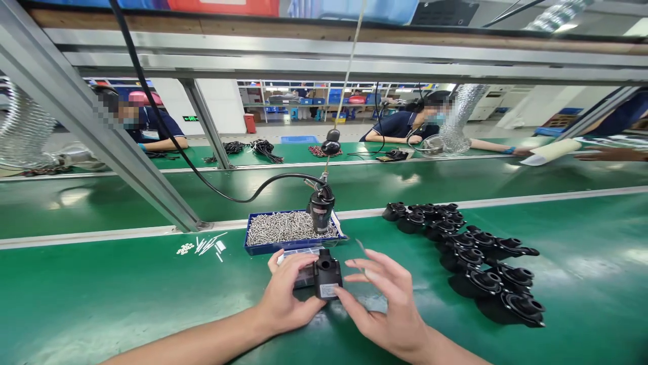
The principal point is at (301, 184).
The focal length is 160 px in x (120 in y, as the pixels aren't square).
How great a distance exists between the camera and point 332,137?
6.78 inches

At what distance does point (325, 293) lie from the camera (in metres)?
0.241

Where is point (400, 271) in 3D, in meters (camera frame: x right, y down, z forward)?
(0.124, 0.144, 0.198)

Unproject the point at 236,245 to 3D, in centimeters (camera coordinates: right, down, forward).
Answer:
(-16.8, 21.0, 41.5)

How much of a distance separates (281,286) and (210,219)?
761mm

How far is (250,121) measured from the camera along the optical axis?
3.906 metres

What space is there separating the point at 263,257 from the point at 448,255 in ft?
1.428

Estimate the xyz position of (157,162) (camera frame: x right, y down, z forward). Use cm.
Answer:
(-84.9, -17.5, 93.9)

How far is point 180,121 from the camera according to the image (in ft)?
12.120

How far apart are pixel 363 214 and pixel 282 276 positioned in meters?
0.363

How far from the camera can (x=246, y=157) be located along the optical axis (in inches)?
41.95

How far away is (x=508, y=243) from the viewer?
0.364m

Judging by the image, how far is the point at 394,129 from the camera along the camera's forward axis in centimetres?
120.7

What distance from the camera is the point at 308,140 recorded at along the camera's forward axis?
64.27 inches

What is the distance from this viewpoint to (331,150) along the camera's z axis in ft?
0.586

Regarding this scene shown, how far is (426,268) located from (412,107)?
1.428 meters
